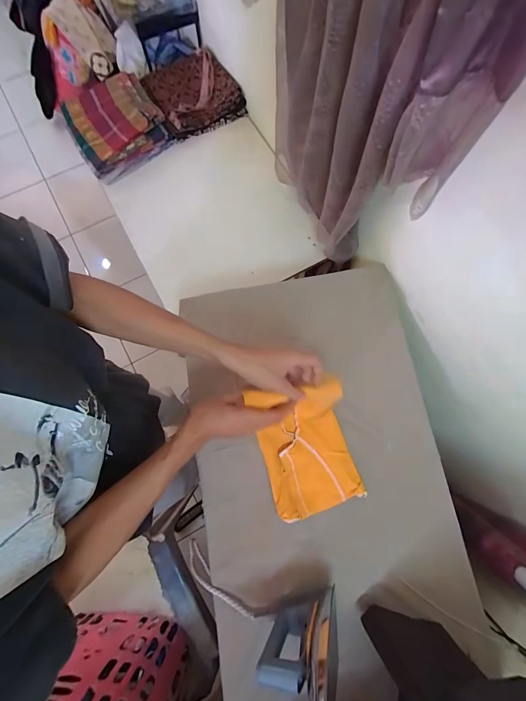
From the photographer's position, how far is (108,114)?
0.891 m

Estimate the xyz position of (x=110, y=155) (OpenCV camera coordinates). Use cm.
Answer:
(-41.9, -54.1, 86.0)

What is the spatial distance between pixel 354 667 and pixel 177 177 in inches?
46.32

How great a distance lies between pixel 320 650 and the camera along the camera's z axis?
455mm

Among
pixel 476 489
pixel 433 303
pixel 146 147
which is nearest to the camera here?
pixel 433 303

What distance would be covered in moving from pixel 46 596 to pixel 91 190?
1990 millimetres

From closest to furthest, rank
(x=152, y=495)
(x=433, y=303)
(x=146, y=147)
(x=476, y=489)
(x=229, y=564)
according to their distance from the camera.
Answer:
(x=152, y=495), (x=229, y=564), (x=433, y=303), (x=476, y=489), (x=146, y=147)

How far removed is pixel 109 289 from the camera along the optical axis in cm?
42.6

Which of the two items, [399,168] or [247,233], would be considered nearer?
[399,168]

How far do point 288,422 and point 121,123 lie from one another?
37.74 inches

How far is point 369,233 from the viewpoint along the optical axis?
2.311 ft

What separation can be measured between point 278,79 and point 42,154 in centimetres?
172.6

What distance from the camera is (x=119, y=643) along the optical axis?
72.1 cm

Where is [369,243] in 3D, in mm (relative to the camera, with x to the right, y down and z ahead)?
(258, -256, 727)

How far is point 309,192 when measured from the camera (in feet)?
2.703

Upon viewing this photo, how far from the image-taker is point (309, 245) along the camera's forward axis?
2.818ft

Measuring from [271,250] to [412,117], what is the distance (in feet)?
1.771

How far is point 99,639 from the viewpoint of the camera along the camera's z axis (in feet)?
2.380

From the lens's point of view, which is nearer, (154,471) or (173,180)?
(154,471)

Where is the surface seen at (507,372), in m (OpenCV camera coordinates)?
(0.442, 0.039, 0.544)

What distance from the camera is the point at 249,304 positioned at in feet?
2.282

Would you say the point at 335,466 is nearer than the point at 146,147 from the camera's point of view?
Yes

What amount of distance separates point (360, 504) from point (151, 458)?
0.413 m
